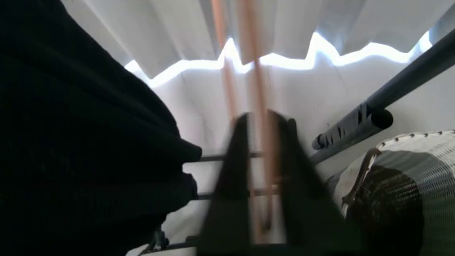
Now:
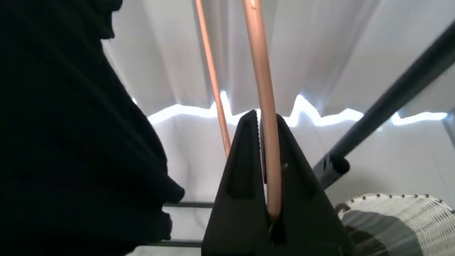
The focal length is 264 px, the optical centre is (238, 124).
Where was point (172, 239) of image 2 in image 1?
[200, 194]
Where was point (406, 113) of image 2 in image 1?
[436, 35]
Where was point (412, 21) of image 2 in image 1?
out of view
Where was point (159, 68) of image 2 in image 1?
[156, 22]
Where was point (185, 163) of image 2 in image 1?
[200, 120]
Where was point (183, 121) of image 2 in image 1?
[191, 75]
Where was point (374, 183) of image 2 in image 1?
[400, 117]
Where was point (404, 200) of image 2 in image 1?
[441, 137]
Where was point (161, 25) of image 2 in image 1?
out of view
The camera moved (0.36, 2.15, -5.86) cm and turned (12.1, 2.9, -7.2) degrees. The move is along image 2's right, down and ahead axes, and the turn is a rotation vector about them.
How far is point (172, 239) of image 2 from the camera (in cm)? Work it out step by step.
Same point in image 1: (200, 194)
Lens distortion: small
Corrected for the turn = (200, 194) rotated by (-12.1, -2.9, 7.2) degrees = (169, 252)
Shift in y = 252 − 239 = 13 px
Pixels from centre = 252 − 124 = 128 px
Depth = (focal length × move down − pixels from centre × move ahead) / shift = (264 × 2.15 − 128 × (-5.86)) / 13 = (567.6 − (-750.08)) / 13 = 1317.68 / 13 = 101.4 cm
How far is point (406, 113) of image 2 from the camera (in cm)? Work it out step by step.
Same point in image 1: (436, 35)
Lens distortion: small
Corrected for the turn = (436, 35) rotated by (-12.1, -2.9, 7.2) degrees = (415, 118)
Shift in x = 415 − 406 = 9 px, too small to triangulate
Estimated depth ≈ 122.7 cm
